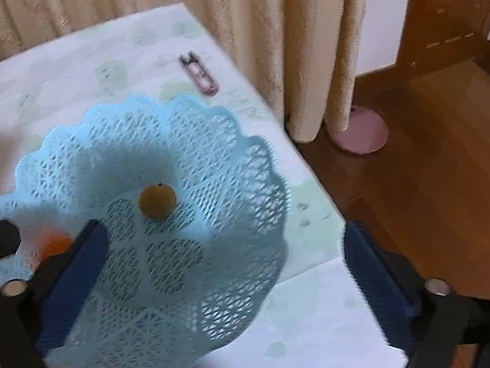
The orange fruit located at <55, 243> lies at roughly 18.7 cm from the camera.
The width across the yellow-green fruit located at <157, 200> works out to 2.7 cm.
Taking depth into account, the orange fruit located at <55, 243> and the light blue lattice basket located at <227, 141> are 14.7 cm apart.
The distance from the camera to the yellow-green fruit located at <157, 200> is 22.2 cm.
